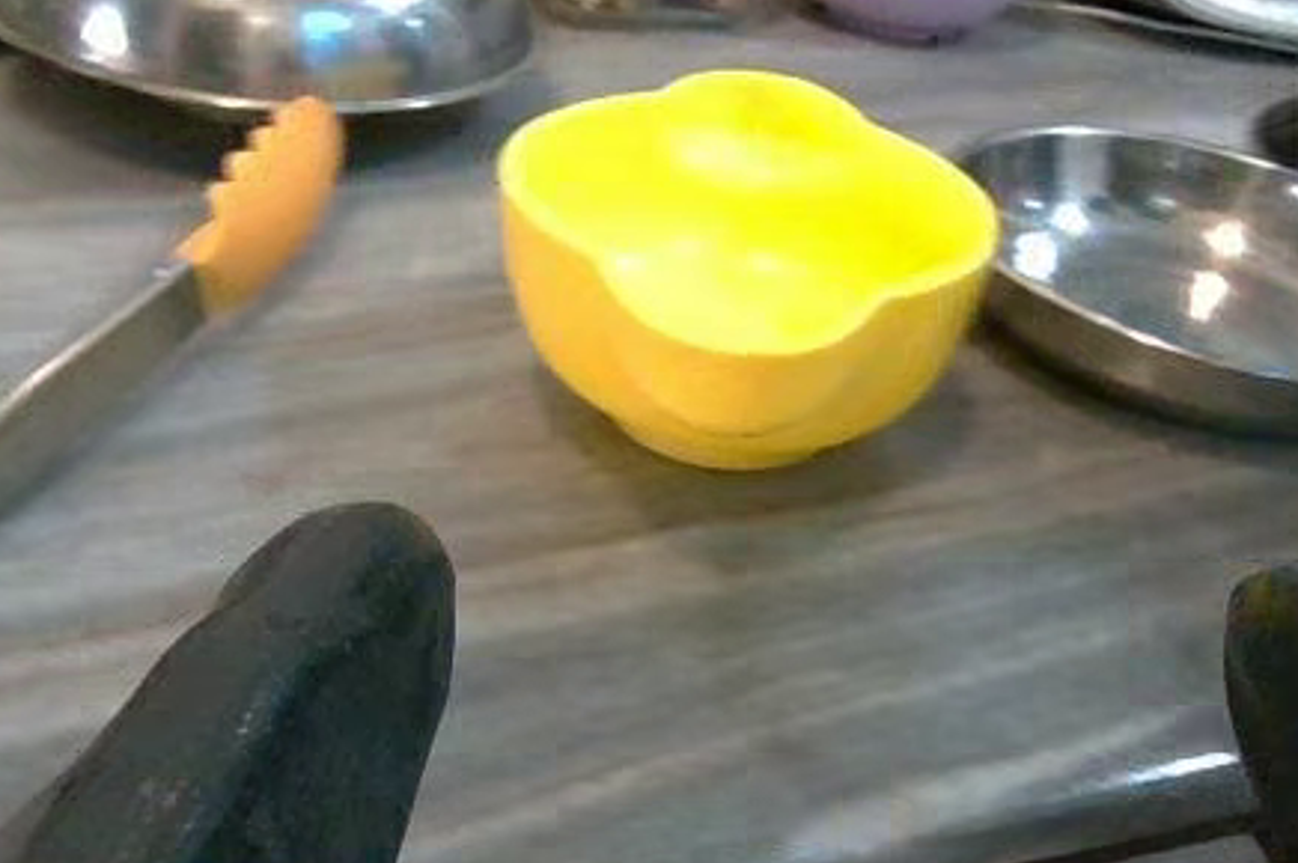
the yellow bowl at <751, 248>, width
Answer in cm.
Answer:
10.9 centimeters
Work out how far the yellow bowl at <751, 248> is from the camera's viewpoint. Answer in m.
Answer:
0.298 meters
